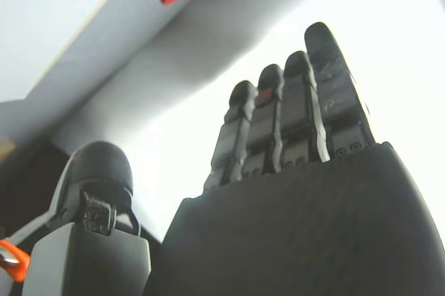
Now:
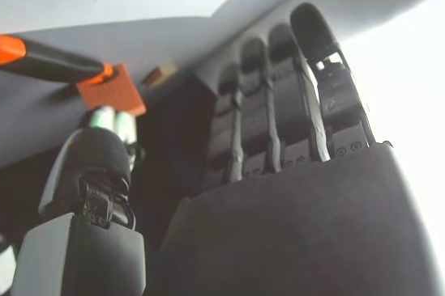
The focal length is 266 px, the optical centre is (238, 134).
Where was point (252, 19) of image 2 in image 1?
[94, 85]
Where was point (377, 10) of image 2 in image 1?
[202, 71]
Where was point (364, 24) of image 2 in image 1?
[195, 83]
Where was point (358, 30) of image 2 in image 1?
[192, 88]
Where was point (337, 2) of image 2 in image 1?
[169, 66]
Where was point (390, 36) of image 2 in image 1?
[217, 92]
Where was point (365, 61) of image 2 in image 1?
[204, 113]
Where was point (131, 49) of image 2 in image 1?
out of view
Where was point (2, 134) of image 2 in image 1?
out of view
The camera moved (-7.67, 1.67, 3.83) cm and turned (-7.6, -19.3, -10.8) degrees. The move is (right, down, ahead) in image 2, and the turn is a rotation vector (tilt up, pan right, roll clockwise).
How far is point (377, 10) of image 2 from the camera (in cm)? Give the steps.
In image 1: (202, 71)
Lens distortion: small
Without the rotation = (202, 71) rotated by (7.6, 19.3, 10.8) degrees = (310, 33)
Parallax in x = 310 - 377 = -67 px
Pixels from centre = 310 - 238 = 72 px
Depth = (focal length × move right - pixels from centre × move ahead) / parallax = (266 × (-7.67) - 72 × 3.83) / (-67) = (-2040.22 - 275.76) / (-67) = -2315.98 / (-67) = 34.6 cm
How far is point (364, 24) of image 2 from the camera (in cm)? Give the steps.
In image 1: (195, 83)
Lens distortion: small
Without the rotation = (195, 83) rotated by (7.6, 19.3, 10.8) degrees = (300, 46)
Parallax in x = 300 - 364 = -64 px
Pixels from centre = 300 - 238 = 62 px
Depth = (focal length × move right - pixels from centre × move ahead) / parallax = (266 × (-7.67) - 62 × 3.83) / (-64) = (-2040.22 - 237.46) / (-64) = -2277.68 / (-64) = 35.6 cm
